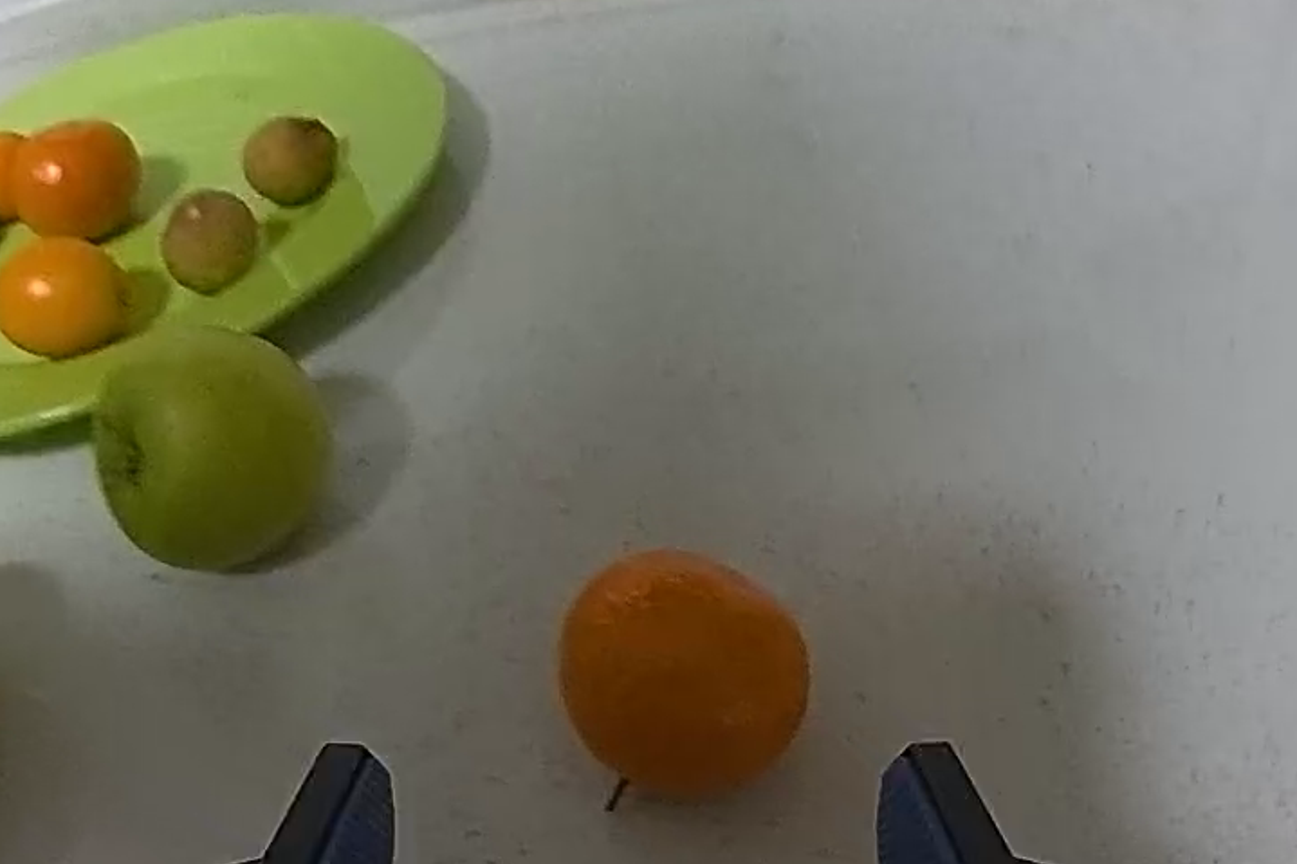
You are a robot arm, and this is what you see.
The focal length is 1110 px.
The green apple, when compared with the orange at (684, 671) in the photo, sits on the left.
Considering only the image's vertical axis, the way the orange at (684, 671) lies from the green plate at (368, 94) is down.
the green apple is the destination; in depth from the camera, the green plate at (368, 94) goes closer
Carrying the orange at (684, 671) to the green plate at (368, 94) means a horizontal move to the left in the frame.
